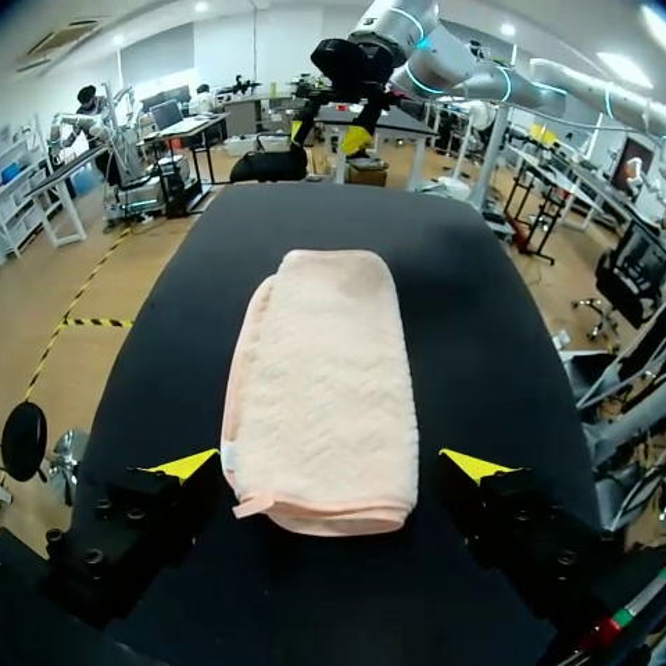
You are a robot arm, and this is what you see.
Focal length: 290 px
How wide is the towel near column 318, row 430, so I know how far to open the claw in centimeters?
20.5 cm
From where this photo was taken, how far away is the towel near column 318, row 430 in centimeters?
27.6 cm
